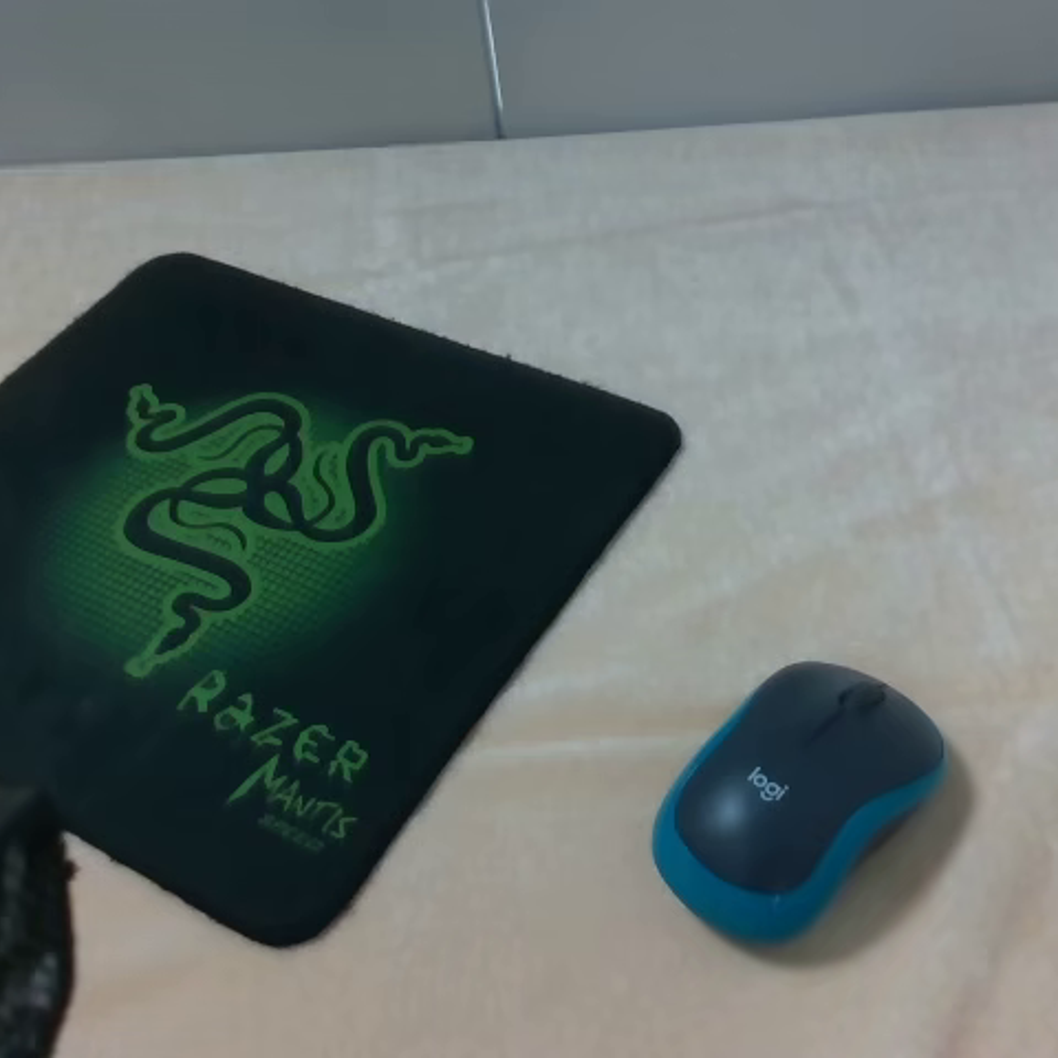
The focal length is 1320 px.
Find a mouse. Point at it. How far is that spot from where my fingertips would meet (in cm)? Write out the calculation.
Where the fingertips would meet: at (577, 876), depth ≈ 12.0 cm
Mouse: at (825, 761), depth ≈ 37.4 cm
Forward = object depth - fingertip depth = 37.4 - 12.0 = 25.4 cm
Right of the fingertips ≈ 8.0 cm
Down from the fingertips ≈ 3.3 cm
Total distance = √(forward² + right² + down²) = √(25.4² + 8.0² + 3.3²) = 26.8 cm
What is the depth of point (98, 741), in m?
0.450
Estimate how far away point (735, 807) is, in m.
0.370
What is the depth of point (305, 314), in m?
0.597
